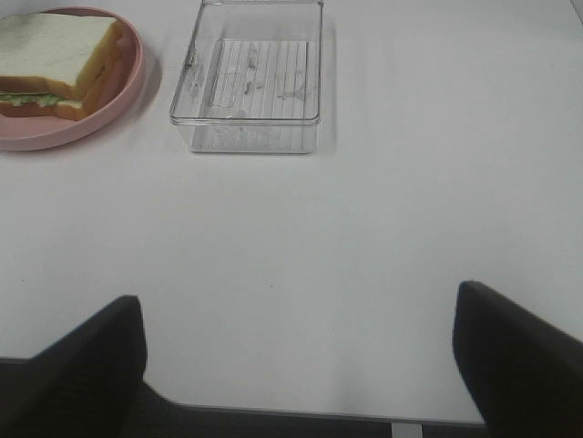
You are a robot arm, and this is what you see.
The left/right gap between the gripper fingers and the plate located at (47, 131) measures twenty-one centimetres to the left.
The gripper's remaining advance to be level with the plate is thirty-one centimetres.
